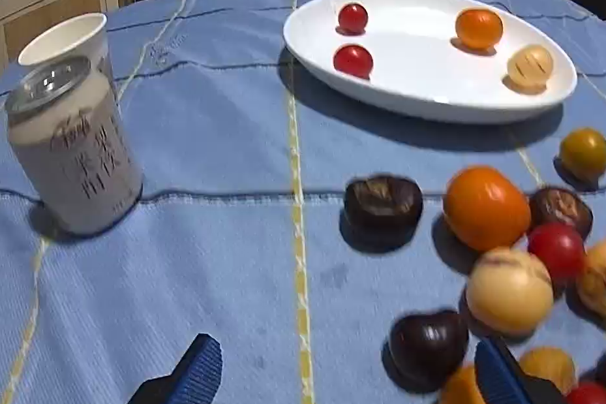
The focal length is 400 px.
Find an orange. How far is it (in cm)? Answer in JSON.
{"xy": [484, 209], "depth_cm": 17.5}
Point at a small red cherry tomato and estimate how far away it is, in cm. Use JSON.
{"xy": [354, 59], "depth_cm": 27.7}
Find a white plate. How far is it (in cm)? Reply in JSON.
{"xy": [423, 77], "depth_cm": 30.8}
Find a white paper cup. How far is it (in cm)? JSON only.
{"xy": [79, 35], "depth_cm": 21.3}
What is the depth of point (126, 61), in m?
0.342
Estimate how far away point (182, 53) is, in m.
0.341
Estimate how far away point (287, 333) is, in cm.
17.4
